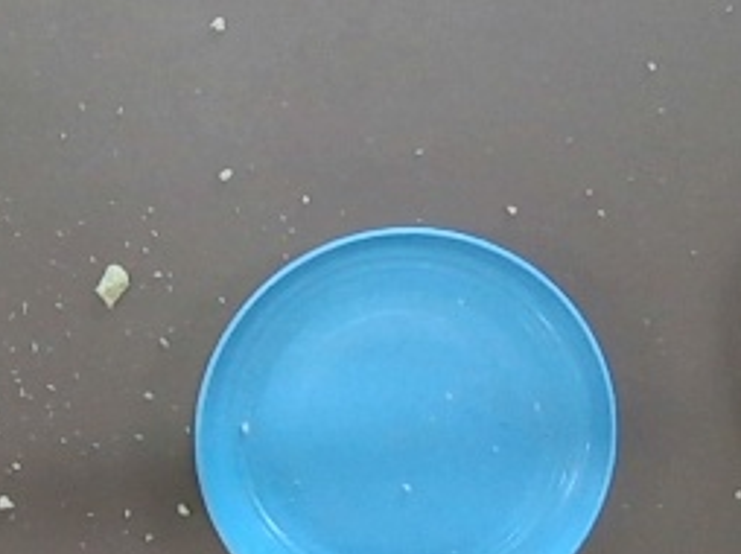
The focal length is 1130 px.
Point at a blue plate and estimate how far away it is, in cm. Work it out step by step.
Location: (406, 412)
Edges: (196, 434), (614, 434)
Span in pixels = 614 − 196 = 418 px
Actual span ≈ 19.6 cm
Depth = focal length × actual span ÷ span in pixels = 1130 × 19.6 ÷ 418 = 53.0 cm
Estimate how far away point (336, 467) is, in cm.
55.0
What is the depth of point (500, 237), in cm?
53.8
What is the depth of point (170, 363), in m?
0.549
